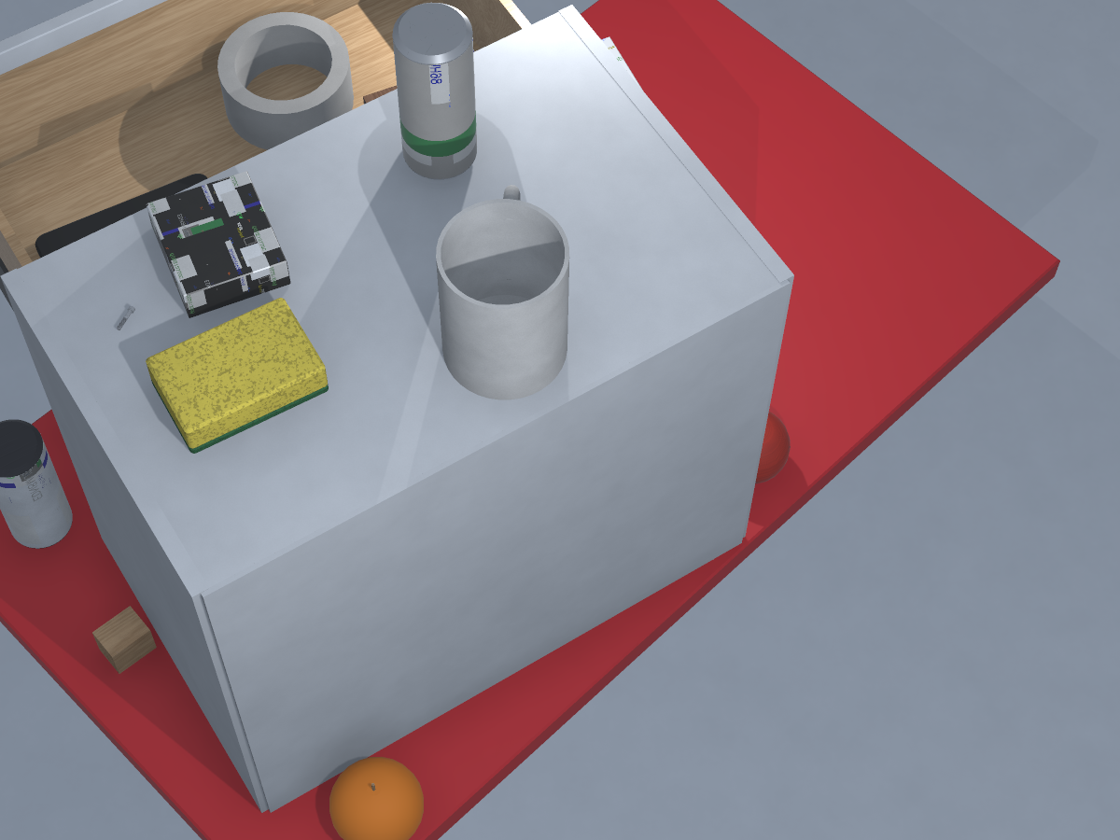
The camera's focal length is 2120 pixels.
Query: Find the distance between the mug near (503, 272) and the camera.
Result: approximately 1.43 m
Query: checking depth order, the sponge near (237, 374) or the can near (31, 487) nearer the camera?
Result: the sponge
Query: What distance separates the point at (266, 627) from the camera?
Result: approximately 1.42 m
Query: What's the range from the camera to the point at (877, 466)?
Result: approximately 2.71 m
Query: How far into the scene is the point at (7, 22), counting from the camera?
Result: approximately 3.06 m
Query: the point at (62, 64) vs the point at (782, 529), which is further away
Result: the point at (782, 529)
